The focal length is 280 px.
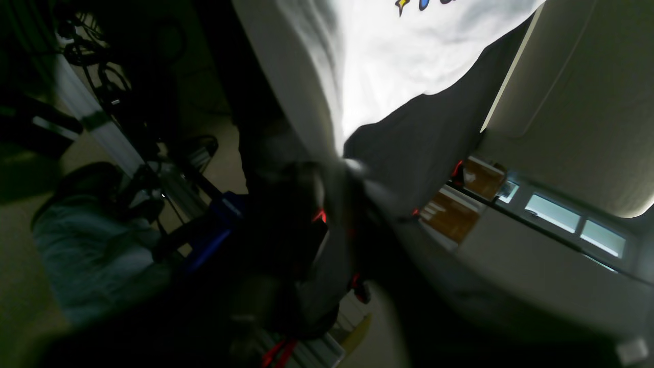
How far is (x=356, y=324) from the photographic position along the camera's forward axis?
175.7cm

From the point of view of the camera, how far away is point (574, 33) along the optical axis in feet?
2.093

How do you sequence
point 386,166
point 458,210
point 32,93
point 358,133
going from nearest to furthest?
point 358,133, point 386,166, point 32,93, point 458,210

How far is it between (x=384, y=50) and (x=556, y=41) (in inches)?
27.11

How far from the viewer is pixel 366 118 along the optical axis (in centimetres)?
27.1

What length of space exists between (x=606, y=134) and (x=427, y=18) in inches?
27.80

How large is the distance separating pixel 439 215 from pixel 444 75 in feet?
5.789

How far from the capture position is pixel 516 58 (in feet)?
2.365

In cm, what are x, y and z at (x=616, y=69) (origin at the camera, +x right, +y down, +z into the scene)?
(64.1, -25.4, 60.9)

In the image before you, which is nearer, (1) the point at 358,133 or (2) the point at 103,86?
(1) the point at 358,133

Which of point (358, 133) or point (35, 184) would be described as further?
point (35, 184)

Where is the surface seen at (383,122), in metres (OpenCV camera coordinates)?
(0.068, -0.074, 0.339)

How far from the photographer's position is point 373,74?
25.6 cm

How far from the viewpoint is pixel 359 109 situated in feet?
0.855

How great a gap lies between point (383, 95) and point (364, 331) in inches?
71.10

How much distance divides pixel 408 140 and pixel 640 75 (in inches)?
23.08

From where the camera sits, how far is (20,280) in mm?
736

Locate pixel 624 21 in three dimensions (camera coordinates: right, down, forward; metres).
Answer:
(0.615, -0.337, 0.566)

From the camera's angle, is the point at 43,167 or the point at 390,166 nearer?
the point at 390,166

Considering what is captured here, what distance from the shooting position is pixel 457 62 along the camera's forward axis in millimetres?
352

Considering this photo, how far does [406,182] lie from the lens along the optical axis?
0.551 metres

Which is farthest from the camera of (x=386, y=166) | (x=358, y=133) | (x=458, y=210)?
(x=458, y=210)

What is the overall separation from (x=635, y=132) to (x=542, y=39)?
0.994 feet
